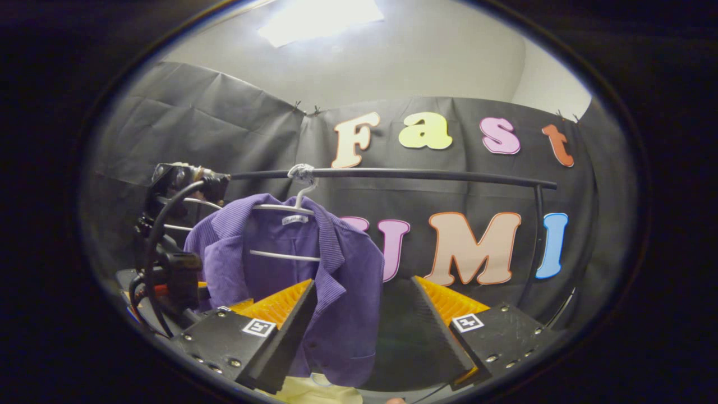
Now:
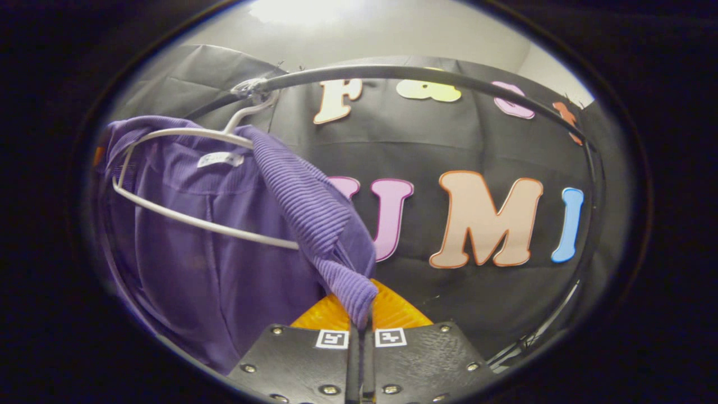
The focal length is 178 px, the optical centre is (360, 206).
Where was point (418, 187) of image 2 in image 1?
[413, 225]
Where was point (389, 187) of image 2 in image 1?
[391, 226]
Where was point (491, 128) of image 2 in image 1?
[476, 170]
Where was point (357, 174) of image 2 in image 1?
[367, 215]
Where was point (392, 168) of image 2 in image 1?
[394, 211]
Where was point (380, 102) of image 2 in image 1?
[384, 153]
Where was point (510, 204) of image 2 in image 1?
[489, 235]
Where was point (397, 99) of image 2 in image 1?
[399, 149]
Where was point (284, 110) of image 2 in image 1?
[305, 153]
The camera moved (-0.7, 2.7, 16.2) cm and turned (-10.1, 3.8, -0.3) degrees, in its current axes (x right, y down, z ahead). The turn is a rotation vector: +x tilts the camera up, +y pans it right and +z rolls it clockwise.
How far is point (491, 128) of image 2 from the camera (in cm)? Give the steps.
Same point in image 1: (476, 170)
Lens distortion: too large to triangulate
Depth by eye ~ 41.9 cm
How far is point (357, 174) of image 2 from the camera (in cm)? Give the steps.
Same point in image 1: (367, 215)
Lens distortion: small
With the camera's turn undone = (367, 215) rotated by (10.1, -3.8, 0.3) degrees = (355, 183)
Shift in y = 183 - 174 = 9 px, too small to triangulate
Depth by eye ~ 53.3 cm
